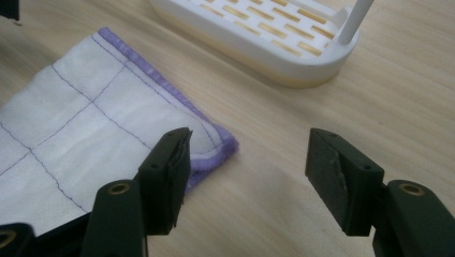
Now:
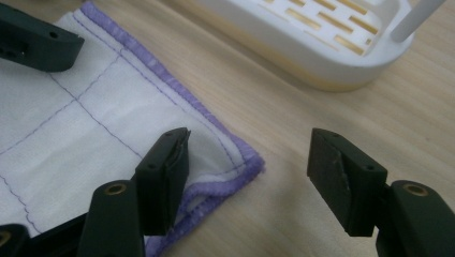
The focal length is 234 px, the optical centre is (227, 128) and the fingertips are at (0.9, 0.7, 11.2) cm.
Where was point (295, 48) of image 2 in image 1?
[263, 54]
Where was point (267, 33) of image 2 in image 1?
[241, 44]
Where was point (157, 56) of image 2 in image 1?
[154, 65]
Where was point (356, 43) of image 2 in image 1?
[316, 47]
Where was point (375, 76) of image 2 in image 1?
[333, 73]
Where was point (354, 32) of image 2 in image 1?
[315, 38]
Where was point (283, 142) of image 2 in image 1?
[258, 130]
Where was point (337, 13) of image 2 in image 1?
[301, 24]
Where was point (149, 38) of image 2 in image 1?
[149, 52]
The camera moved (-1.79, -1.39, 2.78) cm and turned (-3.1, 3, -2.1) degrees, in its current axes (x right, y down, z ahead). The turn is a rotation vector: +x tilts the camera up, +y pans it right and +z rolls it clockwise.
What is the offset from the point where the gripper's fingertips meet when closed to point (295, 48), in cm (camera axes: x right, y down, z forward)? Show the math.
In image 1: (263, 54)
Lens distortion: small
With the camera's turn undone = (263, 54) rotated by (3.1, -3, 2.1) degrees = (254, 42)
Shift in x = 254 - 295 = -41 px
Pixels from centre = 254 - 227 = 27 px
Depth = (focal length * move right - pixels from centre * move ahead) / shift = (234 * (-1.79) - 27 * 2.78) / (-41) = (-418.86 - 75.06) / (-41) = -493.92 / (-41) = 12.0 cm
Right of the camera = (x - centre x) * depth / focal length = (295 - 227) * 12.0 / 234 = 3.5 cm
Down from the camera = (y - centre y) * depth / focal length = (48 - 128) * 12.0 / 234 = -4.1 cm
Offset = (right, down, depth) - fingertips = (3.5, -4.1, 12.0) - (0.9, 0.7, 11.2) = (2.6, -4.8, 0.8) cm
Between the fingers? no
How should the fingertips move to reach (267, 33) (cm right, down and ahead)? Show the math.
In image 1: (241, 44)
Lens distortion: small
With the camera's turn undone = (241, 44) rotated by (3.1, -3, 2.1) degrees = (232, 30)
Shift in x = 232 - 267 = -35 px
Pixels from centre = 232 - 227 = 5 px
Depth = (focal length * move right - pixels from centre * move ahead) / shift = (234 * (-1.79) - 5 * 2.78) / (-35) = (-418.86 - 13.9) / (-35) = -432.76 / (-35) = 12.4 cm
Right of the camera = (x - centre x) * depth / focal length = (267 - 227) * 12.4 / 234 = 2.1 cm
Down from the camera = (y - centre y) * depth / focal length = (33 - 128) * 12.4 / 234 = -5.0 cm
Offset = (right, down, depth) - fingertips = (2.1, -5.0, 12.4) - (0.9, 0.7, 11.2) = (1.2, -5.7, 1.2) cm
Between the fingers? no
